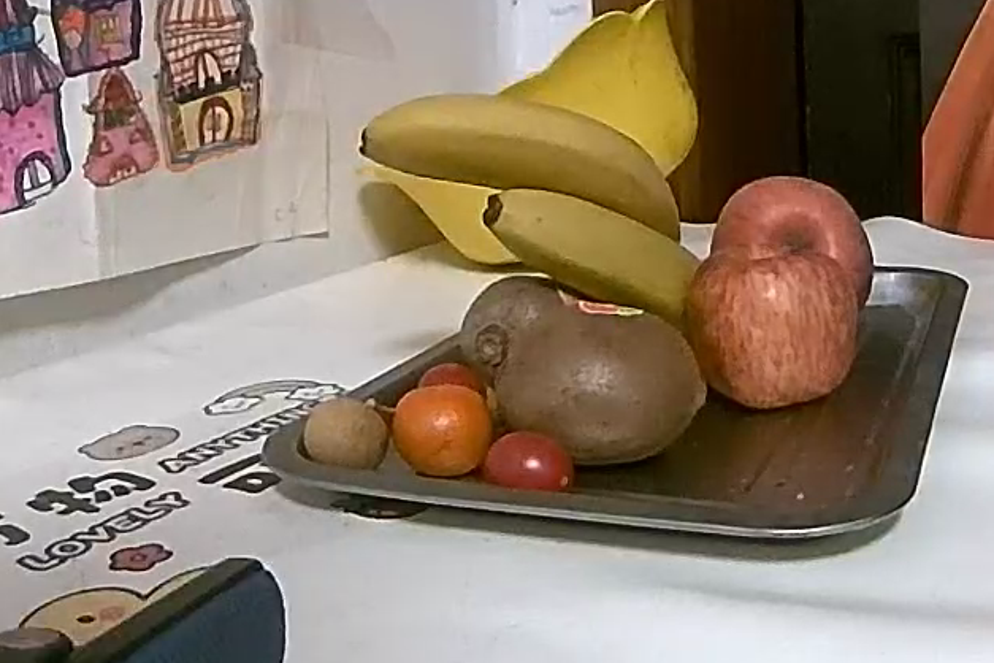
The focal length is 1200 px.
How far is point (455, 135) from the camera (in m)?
0.49
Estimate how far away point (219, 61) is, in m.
0.69
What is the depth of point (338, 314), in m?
0.64
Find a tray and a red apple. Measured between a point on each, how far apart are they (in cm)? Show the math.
Tray: pixel (833, 468), depth ≈ 42.5 cm
Red apple: pixel (772, 325), depth ≈ 46.7 cm
Gap in the image plane ≈ 5.3 cm
Depth gap = 46.7 − 42.5 = 4.2 cm
Straight-line distance = √(gap in the image plane² + depth gap²) = √(5.3² + 4.2²) = 6.8 cm
